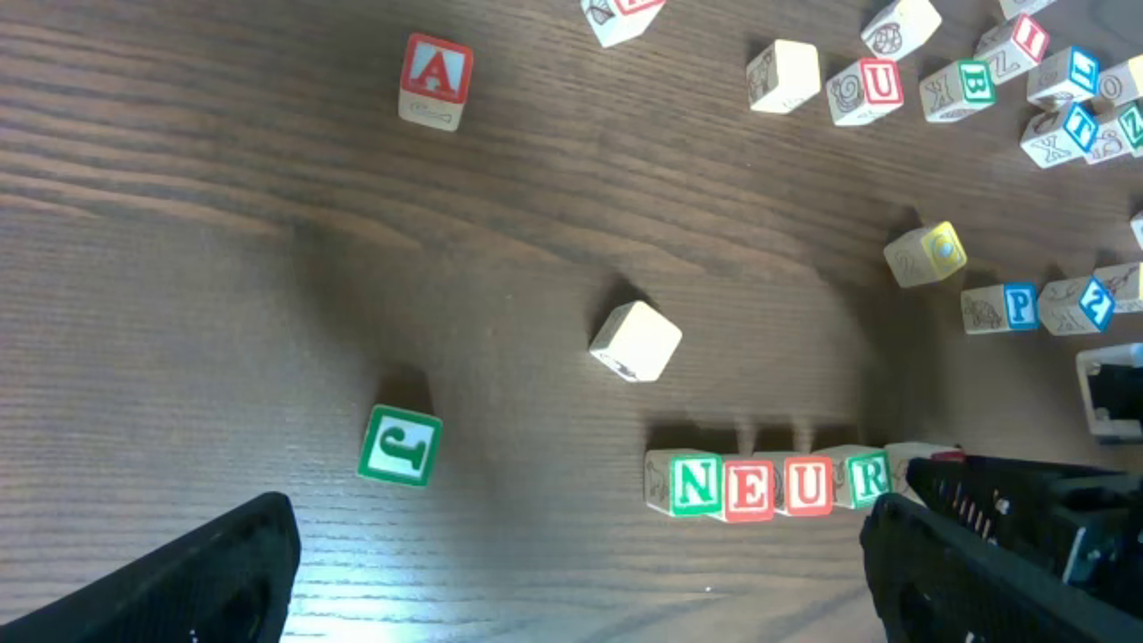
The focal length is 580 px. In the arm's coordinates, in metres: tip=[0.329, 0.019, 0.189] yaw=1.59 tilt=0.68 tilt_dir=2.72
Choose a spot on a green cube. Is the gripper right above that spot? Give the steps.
Green cube: at (402, 436)
Where the gripper would land: (439, 447)
Error right in the picture ≈ -0.019 m
Error up in the picture ≈ 0.006 m
Picture right, in the arm's axes = (cos(yaw), sin(yaw)) = (cos(1.59), sin(1.59)) = (-0.019, 1.000)
Picture up, in the arm's axes = (-sin(yaw), cos(yaw)) = (-1.000, -0.019)
Move = error right × picture right + error up × picture up = -0.019 × (-0.019, 1.000) + 0.006 × (-1.000, -0.019) = (-0.006, -0.019) m
New position = tip + move = (0.329, 0.019) + (-0.006, -0.019) = (0.323, 0.000) m
Length of the move = √((-0.006)² + (-0.019)²) = 0.01992 m
Lined up (within 0.02 m)? 0.01992 < 0.02, so yes
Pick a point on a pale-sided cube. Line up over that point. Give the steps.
Pale-sided cube: at (636, 340)
Where the gripper would land: (439, 447)
Error right in the picture ≈ 0.090 m
Error up in the picture ≈ 0.053 m
Picture right, in the arm's axes = (cos(yaw), sin(yaw)) = (cos(1.59), sin(1.59)) = (-0.019, 1.000)
Picture up, in the arm's axes = (-sin(yaw), cos(yaw)) = (-1.000, -0.019)
Move = error right × picture right + error up × picture up = 0.090 × (-0.019, 1.000) + 0.053 × (-1.000, -0.019) = (-0.055, 0.089) m
New position = tip + move = (0.329, 0.019) + (-0.055, 0.089) = (0.274, 0.108) m
Length of the move = √((-0.055)² + 0.089²) = 0.105 m
Lined up already (within 0.02 m)? 0.105 ≥ 0.02, so no
